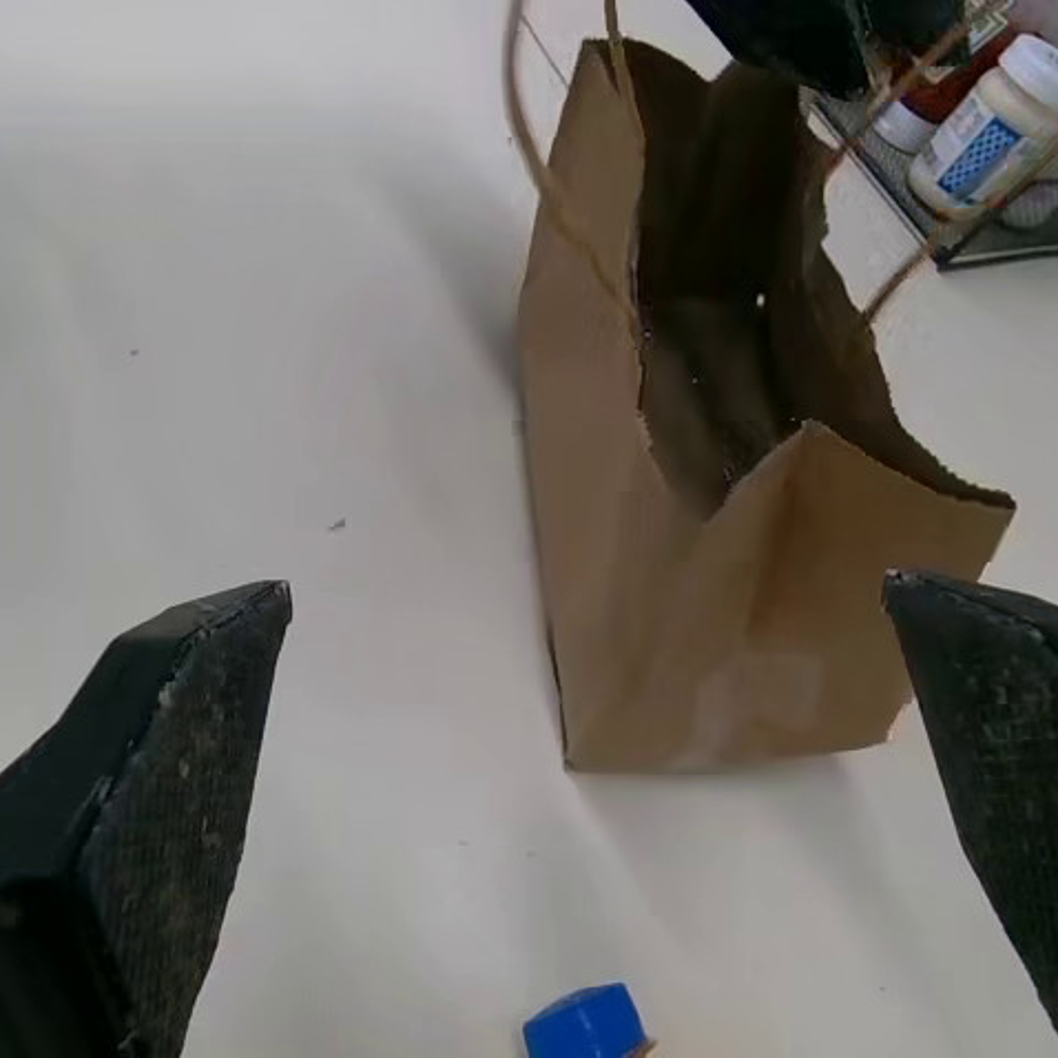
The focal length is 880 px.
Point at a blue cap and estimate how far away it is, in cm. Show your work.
Pixel: (583, 1023)
Edge pixels: (530, 1020), (640, 1020)
Size in the image = 640 − 530 = 110 px
True size ≈ 2.9 cm
Depth = focal length × true size / size in the image = 880 × 2.9 / 110 = 23.2 cm
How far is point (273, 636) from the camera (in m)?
0.096
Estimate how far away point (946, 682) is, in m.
0.089
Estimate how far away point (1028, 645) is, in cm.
7.5
